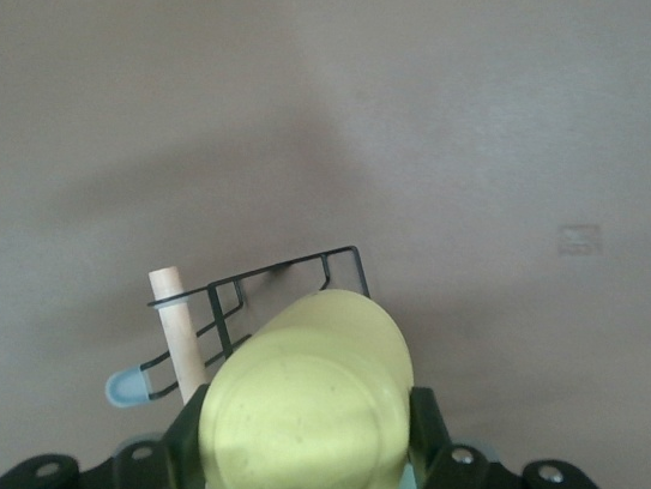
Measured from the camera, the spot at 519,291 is 34.4 centimetres away.
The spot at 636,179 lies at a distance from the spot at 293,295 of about 27.4 centimetres.
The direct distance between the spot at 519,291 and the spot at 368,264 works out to 11.7 centimetres.
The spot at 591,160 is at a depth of 32.8 centimetres.
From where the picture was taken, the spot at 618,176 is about 32.4 centimetres away.
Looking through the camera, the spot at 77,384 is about 43.8 centimetres away.
